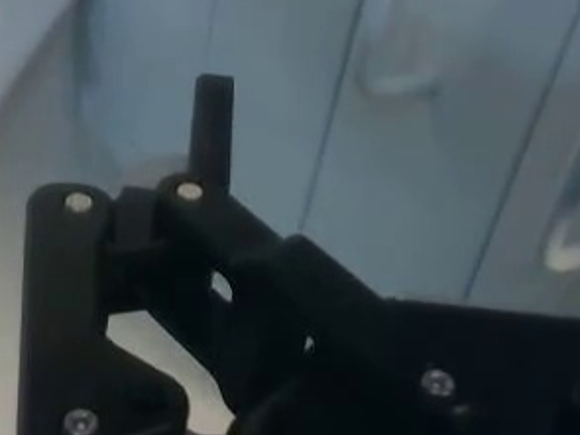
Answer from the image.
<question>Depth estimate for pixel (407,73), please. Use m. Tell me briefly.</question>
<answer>The camera sees pixel (407,73) at a depth of 0.336 metres.</answer>
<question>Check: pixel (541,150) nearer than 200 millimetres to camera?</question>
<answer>no</answer>
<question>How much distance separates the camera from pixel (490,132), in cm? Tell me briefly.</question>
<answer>Pixel (490,132) lies at roughly 31.3 centimetres from the camera.</answer>
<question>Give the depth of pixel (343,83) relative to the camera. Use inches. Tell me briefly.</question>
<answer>Along the camera's viewing axis, pixel (343,83) is 14.4 inches out.</answer>
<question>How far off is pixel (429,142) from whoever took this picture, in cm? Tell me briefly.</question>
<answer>Along the camera's viewing axis, pixel (429,142) is 33.5 centimetres out.</answer>
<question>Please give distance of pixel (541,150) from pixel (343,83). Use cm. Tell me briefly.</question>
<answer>The vector from pixel (541,150) to pixel (343,83) has a length of 8.4 centimetres.</answer>
